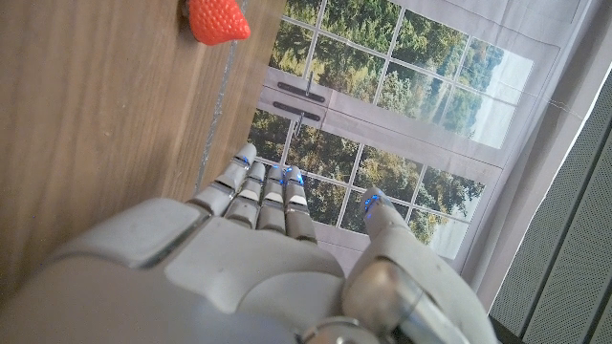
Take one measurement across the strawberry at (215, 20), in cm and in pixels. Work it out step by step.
Actual size ≈ 4.1 cm
Edges: (189, 23), (244, 18)
Size in the image = √((244 - 189)² + (23 - 18)²) = 55 px
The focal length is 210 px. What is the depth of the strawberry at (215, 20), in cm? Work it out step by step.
Depth = focal length × actual size / size in the image = 210 × 4.1 / 55 = 15.7 cm
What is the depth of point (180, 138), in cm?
21.8
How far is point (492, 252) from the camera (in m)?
0.65
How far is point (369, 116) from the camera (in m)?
0.57
